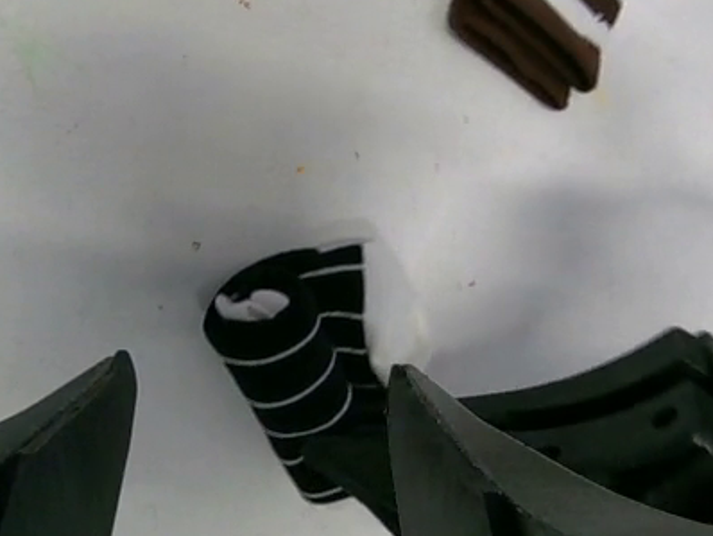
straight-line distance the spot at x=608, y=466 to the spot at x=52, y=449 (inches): 6
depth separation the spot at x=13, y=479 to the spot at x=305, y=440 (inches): 6
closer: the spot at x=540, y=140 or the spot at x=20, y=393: spot at x=20, y=393
